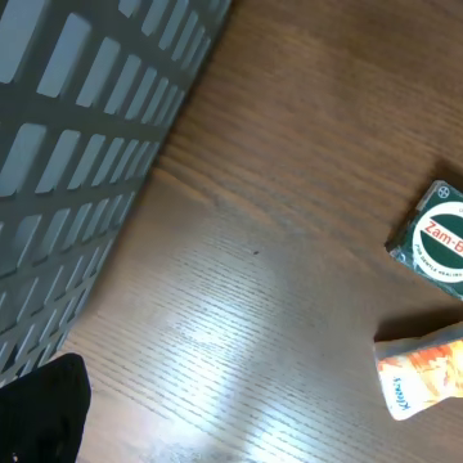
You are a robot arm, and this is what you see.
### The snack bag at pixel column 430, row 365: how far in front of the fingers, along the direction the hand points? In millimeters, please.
approximately 148 millimeters

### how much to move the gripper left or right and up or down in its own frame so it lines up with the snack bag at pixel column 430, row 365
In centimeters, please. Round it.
right by 10 centimeters; down by 14 centimeters

